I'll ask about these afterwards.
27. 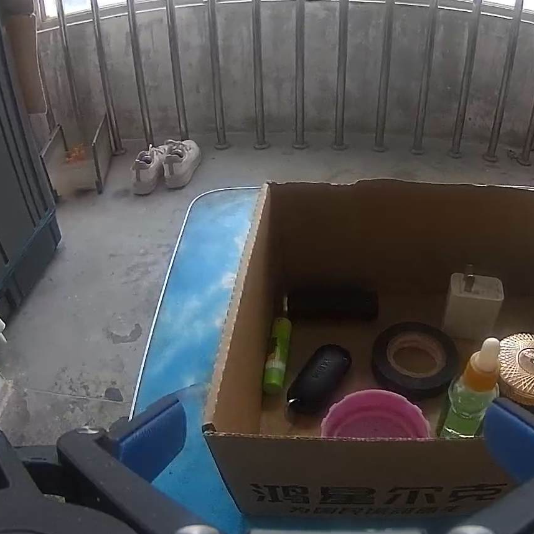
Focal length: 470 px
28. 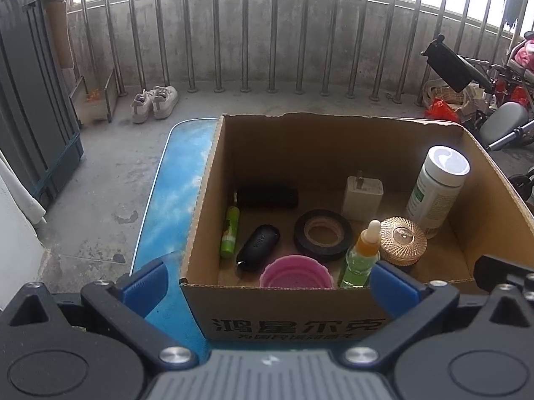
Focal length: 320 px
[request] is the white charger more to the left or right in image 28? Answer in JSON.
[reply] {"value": "right"}
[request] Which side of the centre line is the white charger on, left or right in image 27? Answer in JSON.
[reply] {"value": "right"}
